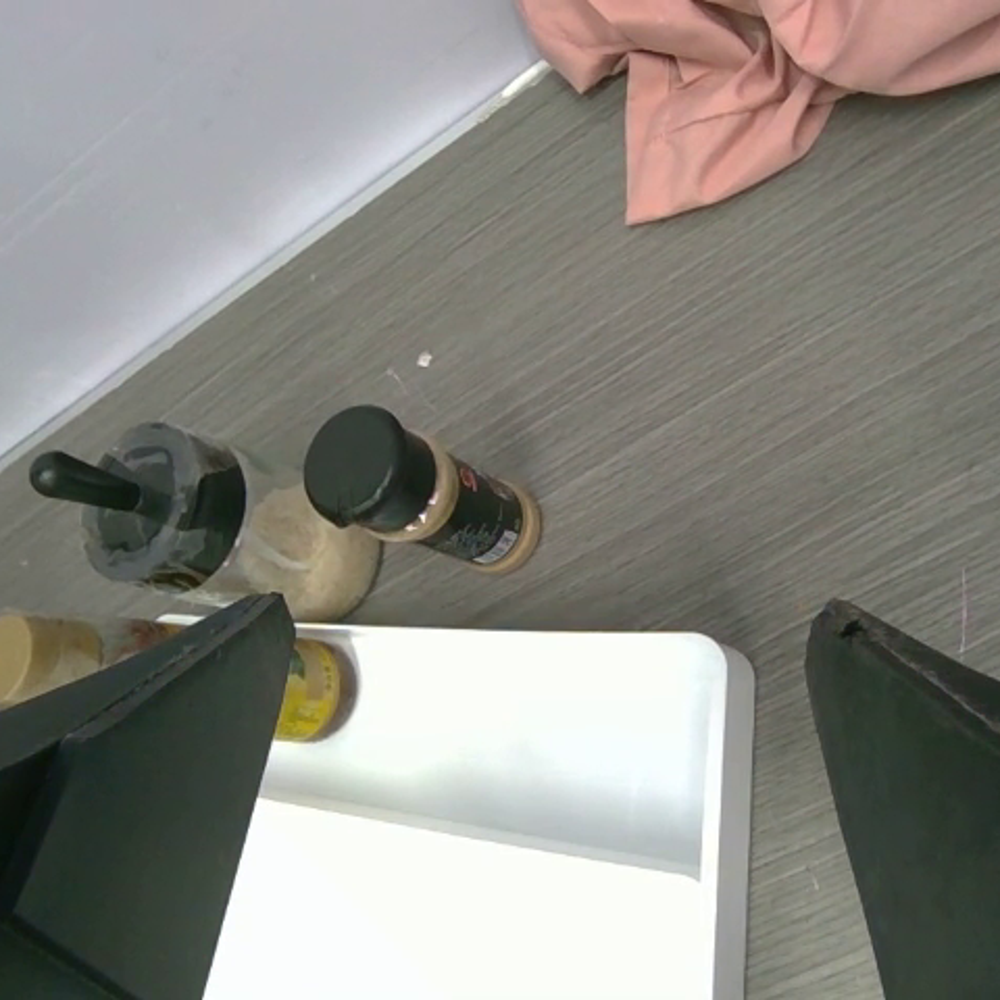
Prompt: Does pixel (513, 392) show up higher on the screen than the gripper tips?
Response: yep

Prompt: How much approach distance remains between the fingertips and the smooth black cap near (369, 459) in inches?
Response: about 4.7 inches

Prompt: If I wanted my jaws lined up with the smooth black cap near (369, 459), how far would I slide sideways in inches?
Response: 2.3 inches left

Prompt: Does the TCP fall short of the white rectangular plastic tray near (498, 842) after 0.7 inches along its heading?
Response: yep

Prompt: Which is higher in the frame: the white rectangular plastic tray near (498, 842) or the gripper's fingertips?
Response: the gripper's fingertips

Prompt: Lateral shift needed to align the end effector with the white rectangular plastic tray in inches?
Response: 0.7 inches left

